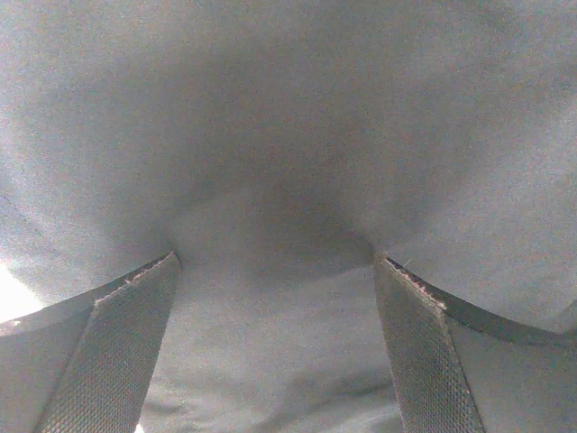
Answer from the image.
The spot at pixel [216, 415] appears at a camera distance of 19.7 centimeters.
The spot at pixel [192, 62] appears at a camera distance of 10.8 centimeters.
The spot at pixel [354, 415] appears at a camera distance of 21.4 centimeters.
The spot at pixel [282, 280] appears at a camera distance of 15.4 centimeters.
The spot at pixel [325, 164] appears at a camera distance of 12.9 centimeters.
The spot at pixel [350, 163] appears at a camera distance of 13.0 centimeters.
